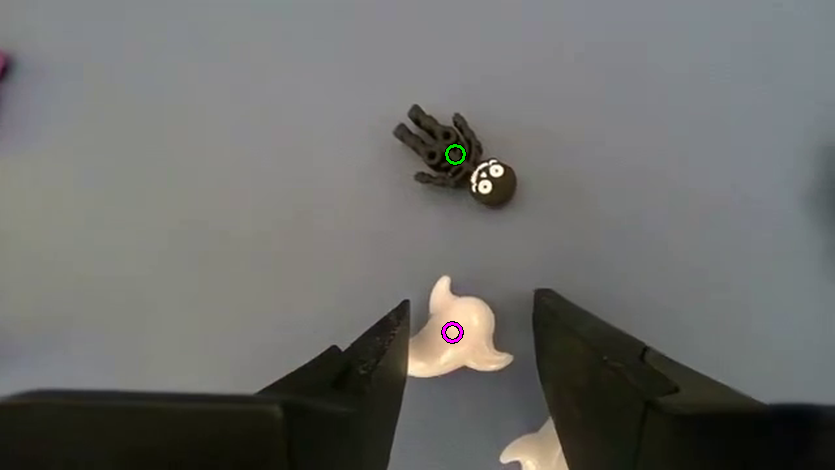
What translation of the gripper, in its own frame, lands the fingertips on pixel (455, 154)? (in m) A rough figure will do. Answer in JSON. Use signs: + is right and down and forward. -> {"right_m": 0.00, "down_m": -0.04, "forward_m": 0.01}
